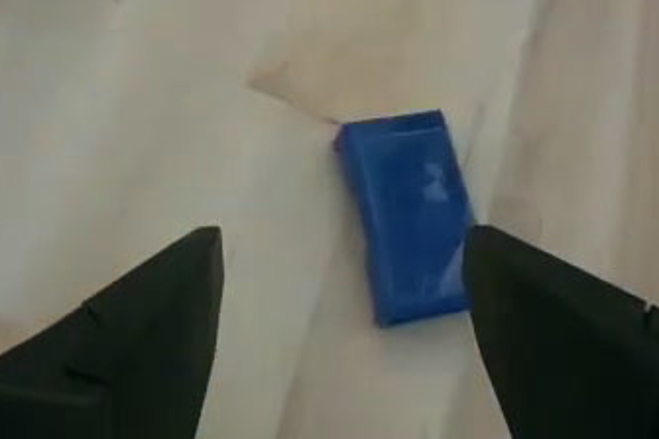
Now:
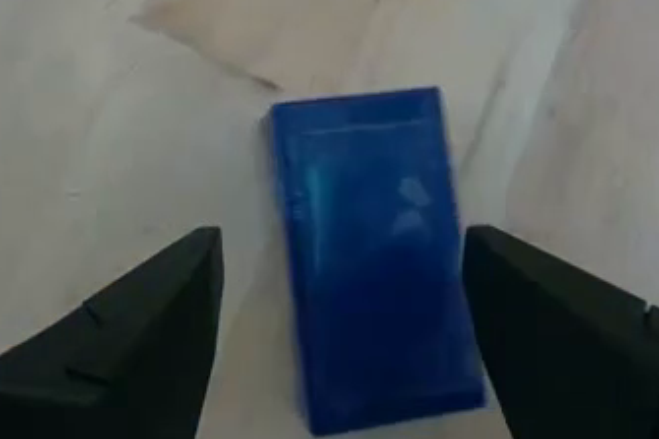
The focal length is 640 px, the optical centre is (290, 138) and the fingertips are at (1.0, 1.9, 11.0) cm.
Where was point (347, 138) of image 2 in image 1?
[389, 142]
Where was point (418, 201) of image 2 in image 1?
[439, 178]
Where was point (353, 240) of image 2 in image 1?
[401, 206]
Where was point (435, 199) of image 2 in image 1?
[450, 179]
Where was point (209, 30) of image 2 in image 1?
[293, 89]
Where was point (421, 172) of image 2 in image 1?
[439, 161]
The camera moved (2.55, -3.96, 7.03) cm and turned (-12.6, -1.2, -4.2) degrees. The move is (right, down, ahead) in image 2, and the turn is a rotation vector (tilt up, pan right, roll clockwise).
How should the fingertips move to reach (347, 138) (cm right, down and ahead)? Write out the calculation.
Same point in image 1: (389, 142)
Lens distortion: small
With the camera's turn undone = (389, 142) rotated by (12.6, 1.2, 4.2) degrees = (410, 7)
Shift in y = 7 - 138 = -131 px
Pixels from centre = 7 - 138 = -131 px
Depth = (focal length * move down - pixels from centre * move ahead) / shift = (640 * (-3.96) - (-131) * 7.03) / (-131) = (-2534.4 - (-920.93)) / (-131) = -1613.47 / (-131) = 12.3 cm
Right of the camera = (x - centre x) * depth / focal length = (347 - 290) * 12.3 / 640 = 1.1 cm
Down from the camera = (y - centre y) * depth / focal length = (138 - 138) * 12.3 / 640 = 0.0 cm
From the fingertips = (right, down, depth) - fingertips = (1.1, 0.0, 12.3) - (1.0, 1.9, 11.0) = (0.1, -1.9, 1.3) cm
Would closing now pinch that exact spot? no
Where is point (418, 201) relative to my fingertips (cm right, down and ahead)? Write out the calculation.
Same point in image 1: (439, 178)
Lens distortion: small
With the camera's turn undone = (439, 178) rotated by (12.6, 1.2, 4.2) degrees = (456, 48)
Shift in y = 48 - 201 = -153 px
Pixels from centre = 48 - 138 = -90 px
Depth = (focal length * move down - pixels from centre * move ahead) / shift = (640 * (-3.96) - (-90) * 7.03) / (-153) = (-2534.4 - (-632.7)) / (-153) = -1901.7 / (-153) = 12.4 cm
Right of the camera = (x - centre x) * depth / focal length = (418 - 290) * 12.4 / 640 = 2.5 cm
Down from the camera = (y - centre y) * depth / focal length = (201 - 138) * 12.4 / 640 = 1.2 cm
From the fingertips = (right, down, depth) - fingertips = (2.5, 1.2, 12.4) - (1.0, 1.9, 11.0) = (1.5, -0.7, 1.4) cm
Would closing now pinch that exact spot? no
